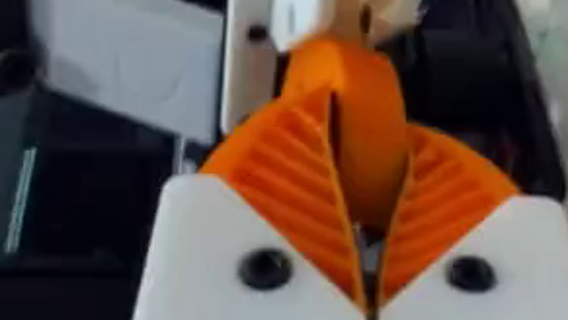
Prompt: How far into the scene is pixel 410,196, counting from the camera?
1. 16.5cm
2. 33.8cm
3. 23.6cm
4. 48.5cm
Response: 1

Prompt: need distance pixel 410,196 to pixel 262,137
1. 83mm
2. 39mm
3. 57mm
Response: 2

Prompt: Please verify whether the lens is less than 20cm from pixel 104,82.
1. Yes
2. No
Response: 2

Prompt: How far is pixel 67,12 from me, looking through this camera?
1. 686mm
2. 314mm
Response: 2

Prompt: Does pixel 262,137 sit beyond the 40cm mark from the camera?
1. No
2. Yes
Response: 1

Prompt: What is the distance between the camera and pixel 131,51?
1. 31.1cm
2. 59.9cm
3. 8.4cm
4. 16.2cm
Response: 1

